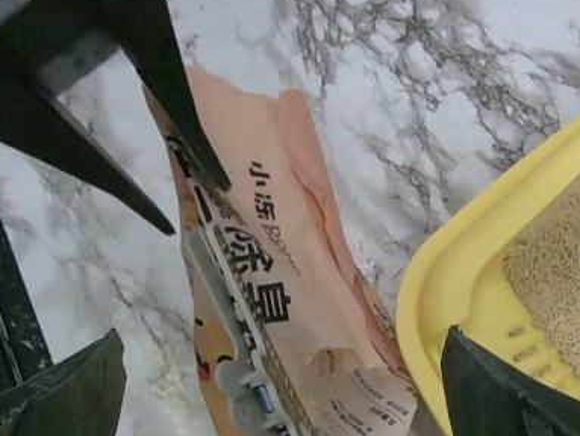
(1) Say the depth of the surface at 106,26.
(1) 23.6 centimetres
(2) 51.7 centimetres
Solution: 1
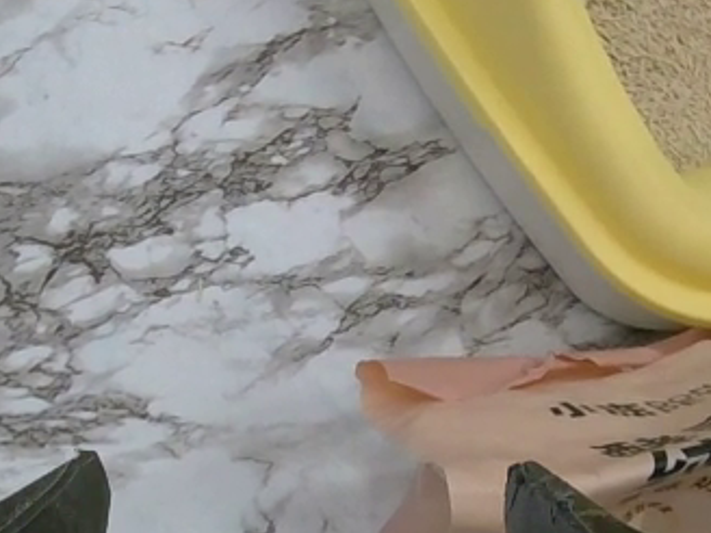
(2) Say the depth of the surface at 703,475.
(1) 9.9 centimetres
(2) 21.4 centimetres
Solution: 2
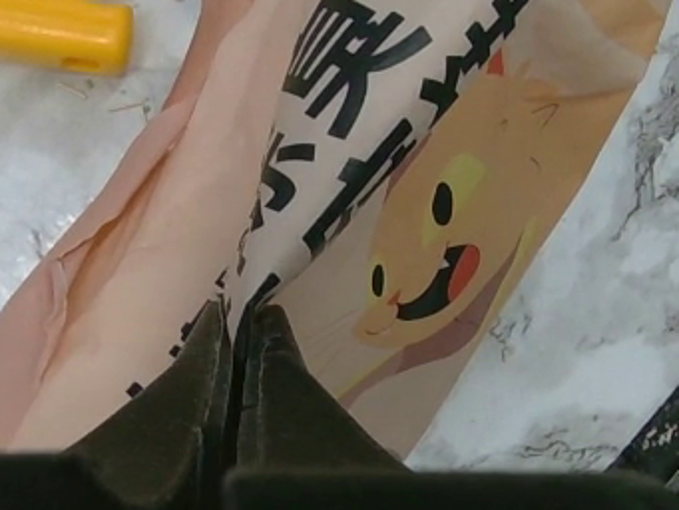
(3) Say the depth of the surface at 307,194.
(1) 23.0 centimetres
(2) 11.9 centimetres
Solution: 2
